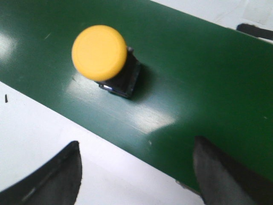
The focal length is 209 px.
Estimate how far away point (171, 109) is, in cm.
19.9
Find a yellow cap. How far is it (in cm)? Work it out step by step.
Position in the image: (99, 52)
Endpoints: (79, 72), (119, 33)
Size in the image = sqrt((119 - 79)^2 + (72 - 33)^2) = 56 px
True size ≈ 3.4 cm
Depth = focal length * true size / size in the image = 209 * 3.4 / 56 = 12.7 cm
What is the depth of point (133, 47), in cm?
21.3
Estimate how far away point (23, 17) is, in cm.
24.1
